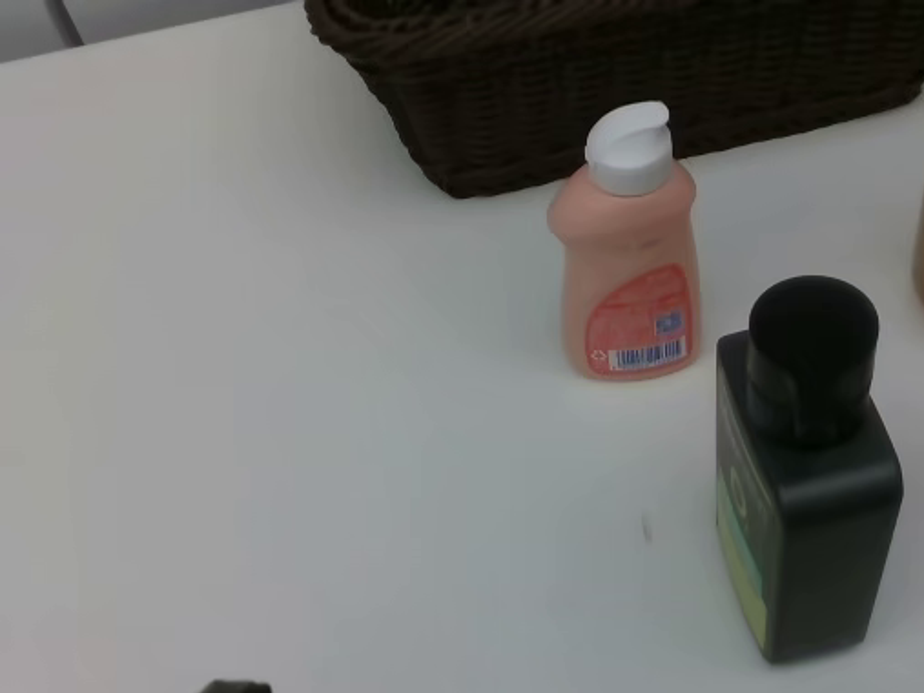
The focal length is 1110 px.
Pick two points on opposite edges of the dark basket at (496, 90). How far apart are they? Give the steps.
Actual span ≈ 25.0 cm
Edge pixels: (379, 98), (912, 98)
Span in pixels = 912 - 379 = 533 px
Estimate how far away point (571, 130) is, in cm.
49.7
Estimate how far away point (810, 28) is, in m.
0.481
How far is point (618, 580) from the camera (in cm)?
40.2
